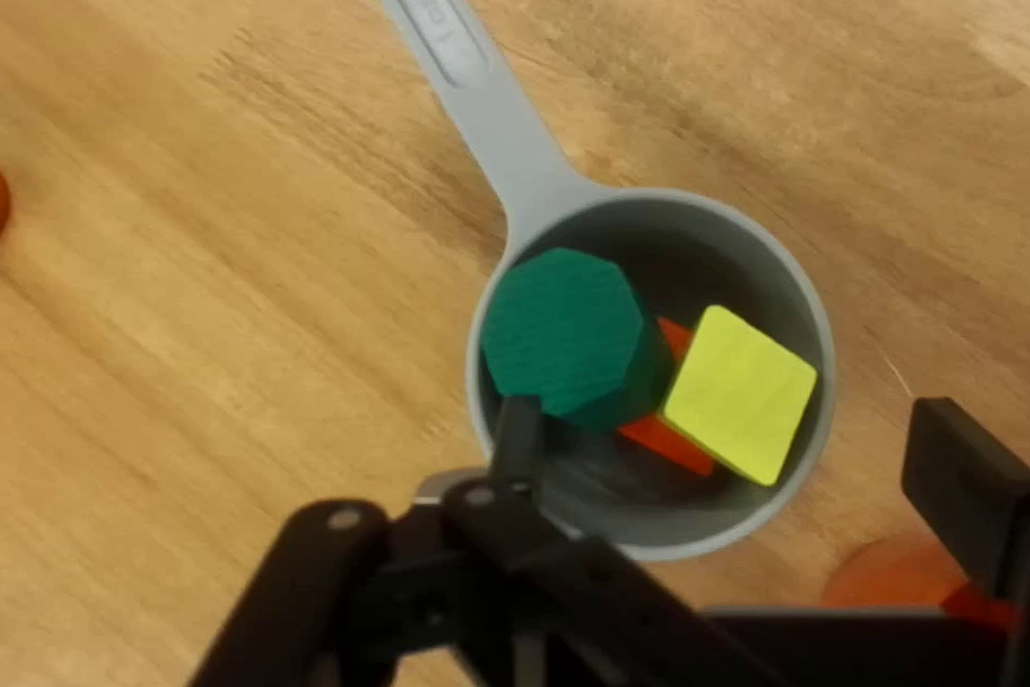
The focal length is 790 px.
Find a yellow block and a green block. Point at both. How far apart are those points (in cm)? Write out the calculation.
Yellow block: pixel (744, 383), depth ~ 17.7 cm
Green block: pixel (576, 350), depth ~ 17.7 cm
Gap in the image plane ~ 3.8 cm
Depth gap = 17.7 - 17.7 = 0.0 cm
Total distance = sqrt(gap in the image plane**2 + depth gap**2) = sqrt(3.8**2 + 0.0**2) = 3.8 cm
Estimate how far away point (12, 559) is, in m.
0.24
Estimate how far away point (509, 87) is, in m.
0.19
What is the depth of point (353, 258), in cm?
25.0
